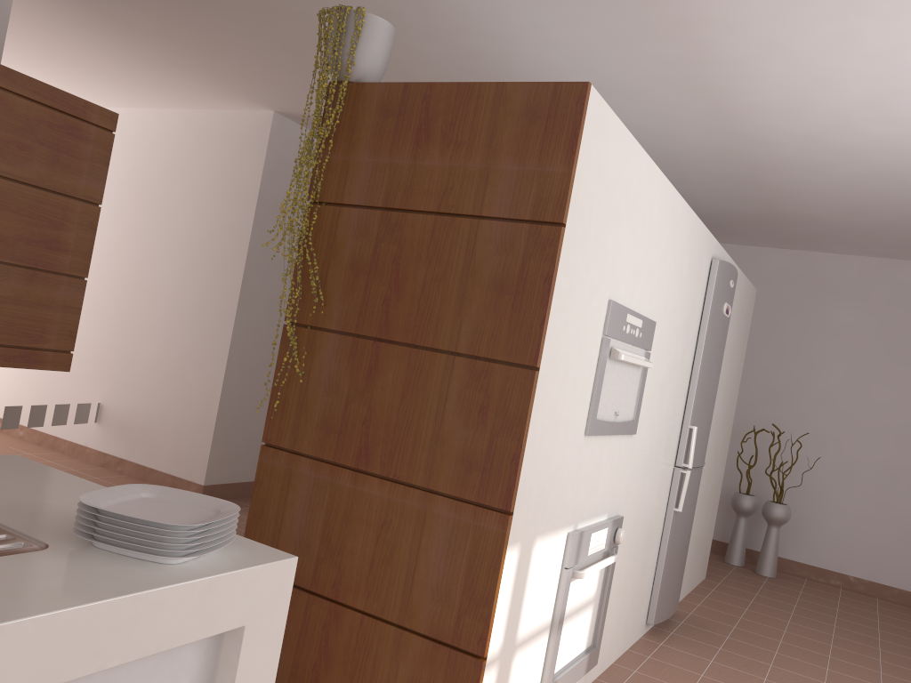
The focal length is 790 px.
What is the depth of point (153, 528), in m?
1.299
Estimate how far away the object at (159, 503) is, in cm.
131.0
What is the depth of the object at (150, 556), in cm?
130.9
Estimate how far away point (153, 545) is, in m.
1.299
